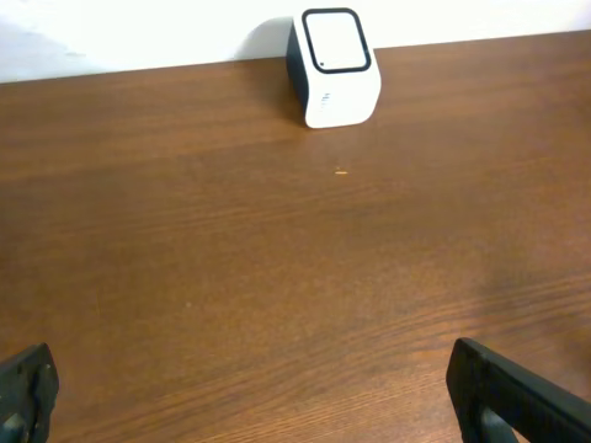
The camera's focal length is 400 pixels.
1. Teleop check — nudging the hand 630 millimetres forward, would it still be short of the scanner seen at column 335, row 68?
no
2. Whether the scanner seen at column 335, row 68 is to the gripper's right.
yes
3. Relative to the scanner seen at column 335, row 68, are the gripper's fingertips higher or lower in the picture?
lower
